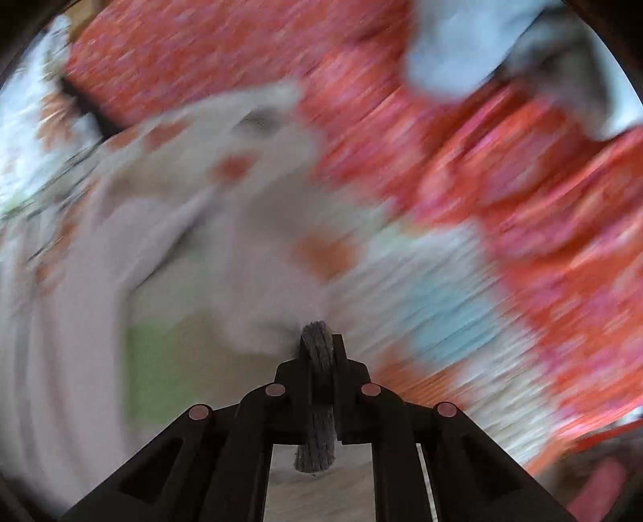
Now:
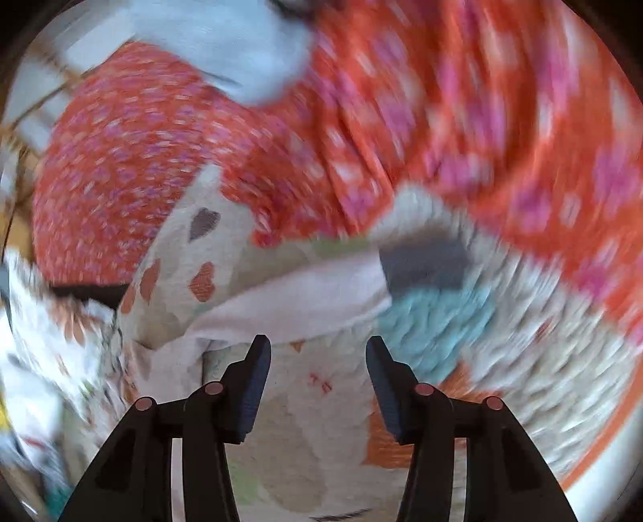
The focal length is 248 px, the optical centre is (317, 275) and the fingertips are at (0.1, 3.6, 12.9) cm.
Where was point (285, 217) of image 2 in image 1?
[353, 174]
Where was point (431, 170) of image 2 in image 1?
[503, 226]
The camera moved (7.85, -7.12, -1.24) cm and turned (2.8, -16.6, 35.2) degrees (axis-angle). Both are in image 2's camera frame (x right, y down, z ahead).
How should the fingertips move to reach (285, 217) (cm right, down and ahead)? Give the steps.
Same point in image 1: (353, 174)
Lens distortion: small
Without the rotation = (353, 174) rotated by (-2.8, 16.6, -35.2) degrees = (359, 159)
Parallax in x = 359 - 285 = 74 px
Pixels from centre = 359 - 317 = 42 px
Depth = (focal length * move right - pixels from centre * move ahead) / parallax = (248 * 7.85 - 42 * (-1.24)) / 74 = (1946.8 - (-52.08)) / 74 = 1998.88 / 74 = 27.0 cm
Right of the camera ≈ -3.6 cm
Down from the camera ≈ -6.5 cm
Offset = (right, down, depth) - fingertips = (-3.6, -6.5, 27.0) - (0.1, 3.6, 12.9) = (-3.7, -10.1, 14.1) cm
Would the fingertips close on that exact spot? no
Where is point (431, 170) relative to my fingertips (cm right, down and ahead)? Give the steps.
Same point in image 1: (503, 226)
Lens distortion: too large to triangulate
Estimated depth ≈ 14.7 cm
Right of the camera ≈ 7.8 cm
Down from the camera ≈ -7.3 cm
Offset = (right, down, depth) - fingertips = (7.8, -7.3, 14.7) - (0.1, 3.6, 12.9) = (7.7, -10.9, 1.8) cm
Would the fingertips close on that exact spot? no
